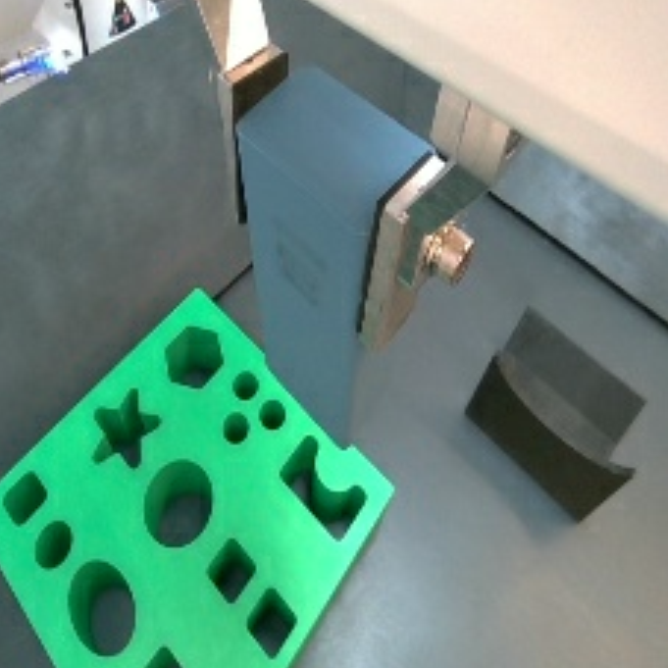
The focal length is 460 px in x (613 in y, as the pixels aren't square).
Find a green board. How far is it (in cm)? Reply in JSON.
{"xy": [189, 519], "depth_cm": 39.8}
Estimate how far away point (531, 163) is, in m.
0.55
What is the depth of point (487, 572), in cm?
38.7
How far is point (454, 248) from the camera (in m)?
0.11
